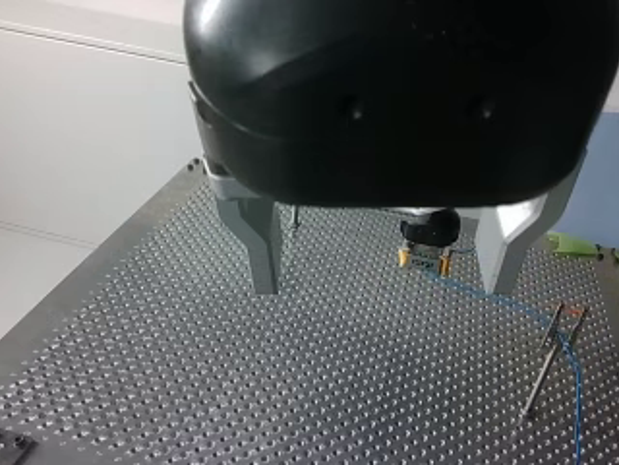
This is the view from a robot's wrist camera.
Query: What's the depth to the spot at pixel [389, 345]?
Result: 77.4 cm
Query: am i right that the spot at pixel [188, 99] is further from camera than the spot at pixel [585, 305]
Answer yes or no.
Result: Yes
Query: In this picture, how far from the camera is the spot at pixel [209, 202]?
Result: 104.0 cm
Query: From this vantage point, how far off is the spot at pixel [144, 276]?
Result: 85.2 cm
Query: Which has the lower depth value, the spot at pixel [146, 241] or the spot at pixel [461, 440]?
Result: The spot at pixel [461, 440]
